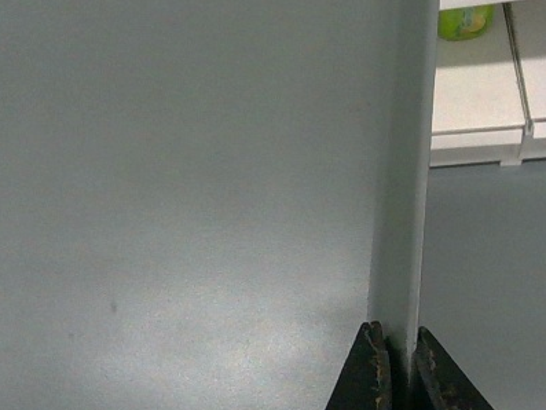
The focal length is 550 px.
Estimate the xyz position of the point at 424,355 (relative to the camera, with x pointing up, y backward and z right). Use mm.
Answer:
(-23, -83, 23)

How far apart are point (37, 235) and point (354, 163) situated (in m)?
0.069

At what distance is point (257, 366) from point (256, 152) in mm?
44

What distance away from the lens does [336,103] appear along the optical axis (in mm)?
118

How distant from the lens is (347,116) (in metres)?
0.116

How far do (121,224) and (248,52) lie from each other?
47 mm

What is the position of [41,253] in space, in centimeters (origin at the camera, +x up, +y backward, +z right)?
(-1.0, -12.2, -4.8)

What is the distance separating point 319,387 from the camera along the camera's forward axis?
0.336 feet

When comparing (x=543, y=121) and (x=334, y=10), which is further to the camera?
(x=543, y=121)

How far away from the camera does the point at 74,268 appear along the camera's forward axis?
4.72 inches

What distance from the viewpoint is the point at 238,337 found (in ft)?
0.356

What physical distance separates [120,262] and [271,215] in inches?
1.31

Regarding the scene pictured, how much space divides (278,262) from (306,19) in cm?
5.6

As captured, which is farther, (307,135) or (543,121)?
(543,121)

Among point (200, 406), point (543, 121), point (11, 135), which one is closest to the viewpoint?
point (200, 406)

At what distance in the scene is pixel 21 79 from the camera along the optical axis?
0.452 ft

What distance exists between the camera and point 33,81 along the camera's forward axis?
5.39 inches

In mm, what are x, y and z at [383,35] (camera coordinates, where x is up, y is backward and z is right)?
(37, -120, 24)

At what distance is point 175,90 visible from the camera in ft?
0.419

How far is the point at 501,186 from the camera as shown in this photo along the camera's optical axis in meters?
0.970

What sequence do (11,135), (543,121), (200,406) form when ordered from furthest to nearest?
1. (543,121)
2. (11,135)
3. (200,406)

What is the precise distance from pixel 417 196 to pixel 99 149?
7.2 cm

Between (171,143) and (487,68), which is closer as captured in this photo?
(171,143)
